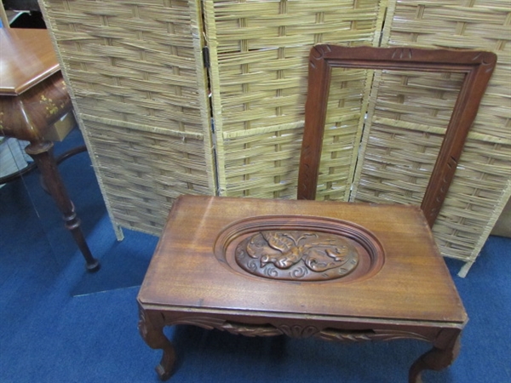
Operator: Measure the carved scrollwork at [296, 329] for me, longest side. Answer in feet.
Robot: 2.1ft
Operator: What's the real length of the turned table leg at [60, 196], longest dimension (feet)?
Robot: 1.5ft
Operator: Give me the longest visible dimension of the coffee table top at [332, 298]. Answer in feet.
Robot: 2.5ft
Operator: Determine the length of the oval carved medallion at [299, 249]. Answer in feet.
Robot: 1.5ft
